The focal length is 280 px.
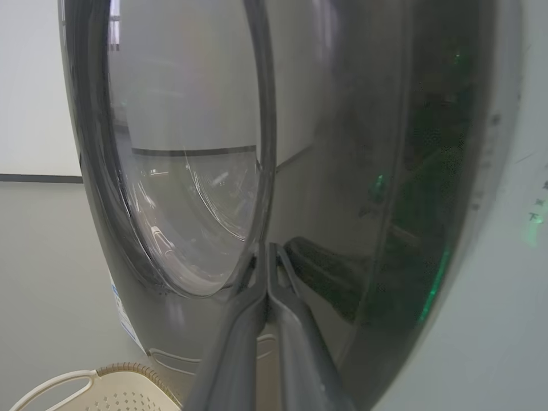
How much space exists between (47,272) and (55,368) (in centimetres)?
32.7

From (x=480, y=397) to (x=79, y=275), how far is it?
856 millimetres

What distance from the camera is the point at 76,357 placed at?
19.95 inches

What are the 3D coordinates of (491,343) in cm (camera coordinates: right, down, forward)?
(9.7, 6.1, 12.7)

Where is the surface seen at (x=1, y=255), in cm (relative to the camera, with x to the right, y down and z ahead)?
(-78.4, 14.5, 73.9)

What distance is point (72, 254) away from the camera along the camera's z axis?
2.588 feet

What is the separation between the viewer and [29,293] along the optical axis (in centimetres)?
63.0

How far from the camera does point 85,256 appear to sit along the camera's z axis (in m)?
0.792

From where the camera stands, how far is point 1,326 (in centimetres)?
53.5

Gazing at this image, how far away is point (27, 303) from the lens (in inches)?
23.68

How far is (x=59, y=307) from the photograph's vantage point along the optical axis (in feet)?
2.004

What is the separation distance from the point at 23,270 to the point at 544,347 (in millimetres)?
984

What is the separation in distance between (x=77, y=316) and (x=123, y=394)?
35.4 centimetres

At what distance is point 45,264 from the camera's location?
73.2cm

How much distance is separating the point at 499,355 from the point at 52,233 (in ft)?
3.608

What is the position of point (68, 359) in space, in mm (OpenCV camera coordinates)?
(-391, 294, 500)

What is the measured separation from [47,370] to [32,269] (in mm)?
359

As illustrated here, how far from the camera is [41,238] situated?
2.759ft
